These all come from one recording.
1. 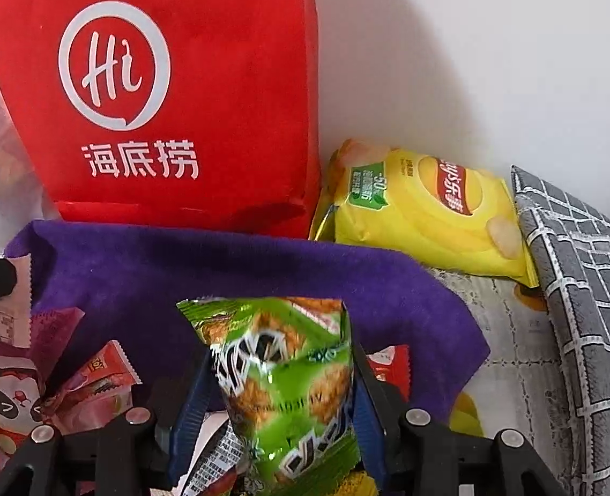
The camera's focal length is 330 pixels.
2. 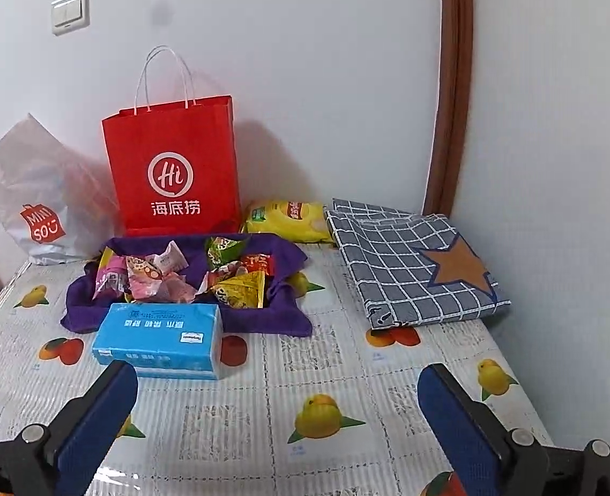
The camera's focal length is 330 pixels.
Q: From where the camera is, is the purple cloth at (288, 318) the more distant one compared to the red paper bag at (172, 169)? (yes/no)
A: no
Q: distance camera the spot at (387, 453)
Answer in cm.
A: around 29.2 cm
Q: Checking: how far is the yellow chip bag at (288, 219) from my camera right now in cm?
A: around 63.7 cm
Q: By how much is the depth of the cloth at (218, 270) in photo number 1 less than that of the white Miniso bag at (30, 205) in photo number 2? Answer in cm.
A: 22.8 cm
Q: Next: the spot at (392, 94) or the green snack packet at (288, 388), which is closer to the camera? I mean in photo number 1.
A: the green snack packet at (288, 388)
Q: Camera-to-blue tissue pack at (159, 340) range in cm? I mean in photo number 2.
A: around 34.2 cm
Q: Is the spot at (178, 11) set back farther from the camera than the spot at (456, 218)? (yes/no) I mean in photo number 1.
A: no
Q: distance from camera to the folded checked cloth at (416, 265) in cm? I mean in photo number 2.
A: around 56.4 cm
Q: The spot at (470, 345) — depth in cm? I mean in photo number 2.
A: around 43.0 cm
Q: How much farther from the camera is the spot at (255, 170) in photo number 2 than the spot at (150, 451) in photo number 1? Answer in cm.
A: 62.0 cm
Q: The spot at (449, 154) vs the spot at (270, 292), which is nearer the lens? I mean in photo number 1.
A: the spot at (270, 292)
